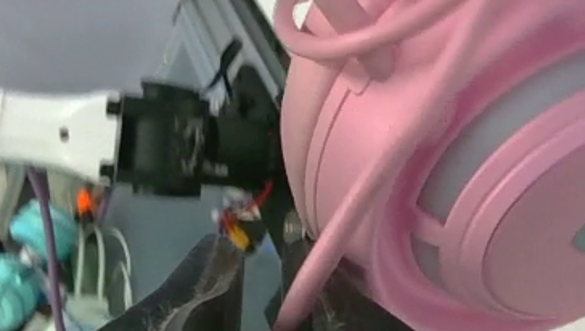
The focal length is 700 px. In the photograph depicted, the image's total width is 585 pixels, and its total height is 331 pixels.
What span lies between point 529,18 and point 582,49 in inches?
0.54

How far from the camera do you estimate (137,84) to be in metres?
0.875

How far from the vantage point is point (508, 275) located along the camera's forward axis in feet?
0.450

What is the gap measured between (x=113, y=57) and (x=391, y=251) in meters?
0.757

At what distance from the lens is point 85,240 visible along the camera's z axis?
35.55 inches

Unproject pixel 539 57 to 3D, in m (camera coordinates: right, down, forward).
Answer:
(0.041, -0.018, 0.116)

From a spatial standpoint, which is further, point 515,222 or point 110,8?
point 110,8

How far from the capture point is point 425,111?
10.8 cm

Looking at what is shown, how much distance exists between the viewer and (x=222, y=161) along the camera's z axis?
56.4cm

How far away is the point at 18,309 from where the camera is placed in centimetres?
80.2

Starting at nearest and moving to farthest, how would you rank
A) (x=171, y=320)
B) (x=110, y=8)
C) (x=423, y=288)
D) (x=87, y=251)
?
(x=171, y=320) < (x=423, y=288) < (x=110, y=8) < (x=87, y=251)

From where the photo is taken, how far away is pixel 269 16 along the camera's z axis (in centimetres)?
64.8

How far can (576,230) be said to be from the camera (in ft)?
0.444

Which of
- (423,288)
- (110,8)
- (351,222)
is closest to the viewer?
(351,222)

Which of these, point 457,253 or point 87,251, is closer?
point 457,253

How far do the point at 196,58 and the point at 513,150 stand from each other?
675 millimetres

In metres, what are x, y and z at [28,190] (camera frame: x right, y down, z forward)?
(-0.568, 0.053, 1.480)

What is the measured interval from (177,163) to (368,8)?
421 mm

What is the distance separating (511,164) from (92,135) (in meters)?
0.426

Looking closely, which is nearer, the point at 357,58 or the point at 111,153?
the point at 357,58

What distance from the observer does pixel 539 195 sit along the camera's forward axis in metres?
0.124

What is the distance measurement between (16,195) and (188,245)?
896mm

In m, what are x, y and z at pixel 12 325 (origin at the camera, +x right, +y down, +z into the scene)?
(-0.325, 0.185, 0.799)
